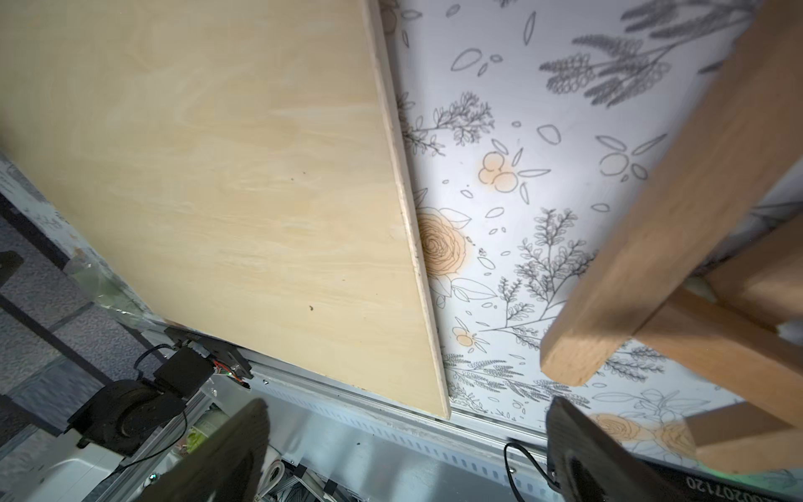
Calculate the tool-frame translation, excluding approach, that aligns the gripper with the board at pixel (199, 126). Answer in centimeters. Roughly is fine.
Left: 11 centimeters and up: 8 centimeters.
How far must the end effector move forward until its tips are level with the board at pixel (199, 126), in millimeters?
102 millimeters.
